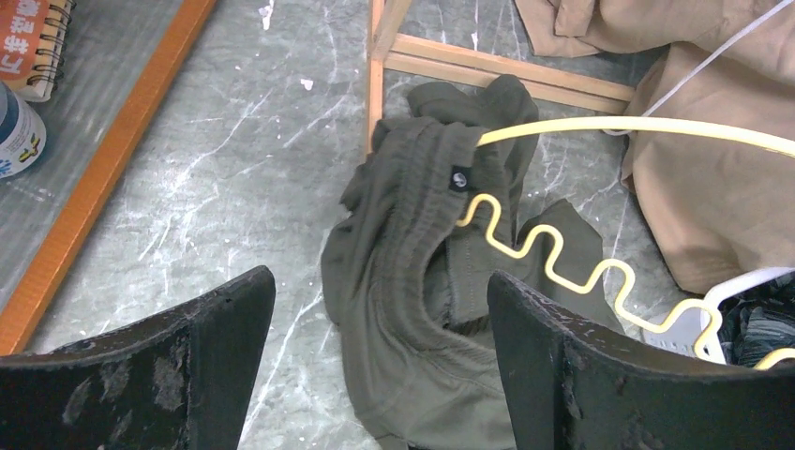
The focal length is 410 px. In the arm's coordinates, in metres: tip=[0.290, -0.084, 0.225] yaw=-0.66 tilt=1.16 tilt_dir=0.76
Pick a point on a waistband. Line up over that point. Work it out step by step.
Waistband: pixel (399, 262)
Where the gripper would land: (306, 305)
Gap right in the picture ≈ 0.052 m
Gap up in the picture ≈ 0.026 m
Picture right, in the arm's axes = (cos(yaw), sin(yaw)) = (cos(-0.66), sin(-0.66)) = (0.790, -0.613)
Picture up, in the arm's axes = (-sin(yaw), cos(yaw)) = (0.613, 0.790)
Move = gap right × picture right + gap up × picture up = 0.052 × (0.790, -0.613) + 0.026 × (0.613, 0.790) = (0.057, -0.011) m
Goal = tip + move = (0.290, -0.084) + (0.057, -0.011) = (0.347, -0.095) m
Length of the move = √(0.057² + (-0.011)²) = 0.058 m
Lined up before the move (within 0.02 m)? 0.058 ≥ 0.02, so no
